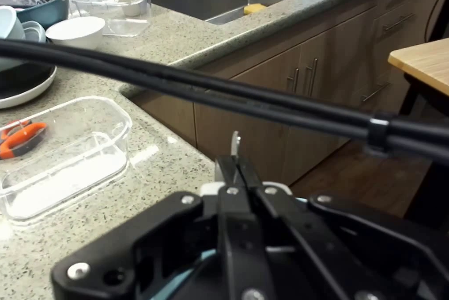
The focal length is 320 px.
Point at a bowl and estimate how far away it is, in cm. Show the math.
Location: (78, 32)
Edge pixels: (50, 27), (102, 34)
Size in the image = √((102 - 50)² + (34 - 27)²) = 52 px
True size ≈ 11.8 cm
Depth = focal length · true size / size in the image = 320 · 11.8 / 52 = 72.6 cm
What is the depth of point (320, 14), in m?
0.91
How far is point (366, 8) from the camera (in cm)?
104.6
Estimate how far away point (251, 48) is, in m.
0.79
